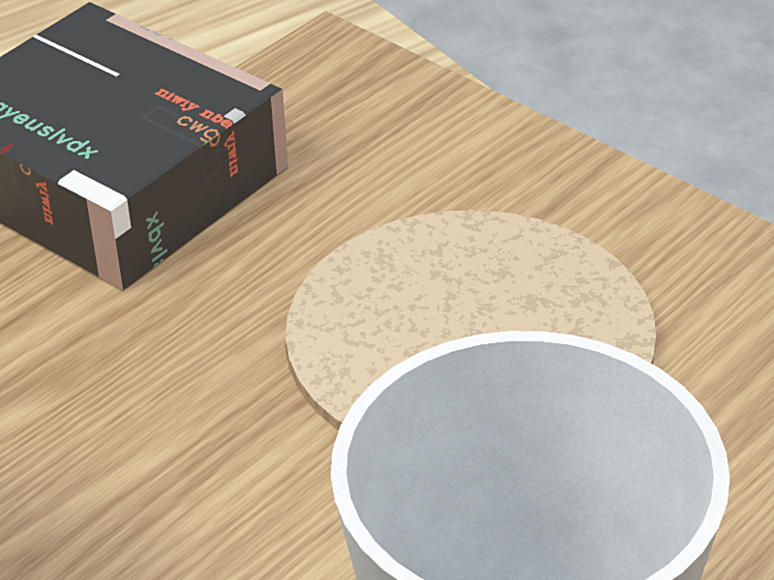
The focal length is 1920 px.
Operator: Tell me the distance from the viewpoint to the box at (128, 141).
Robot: I'd estimate 56 centimetres.
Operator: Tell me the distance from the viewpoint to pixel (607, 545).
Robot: I'd estimate 43 centimetres.
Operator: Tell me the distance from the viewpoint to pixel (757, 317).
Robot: I'd estimate 54 centimetres.
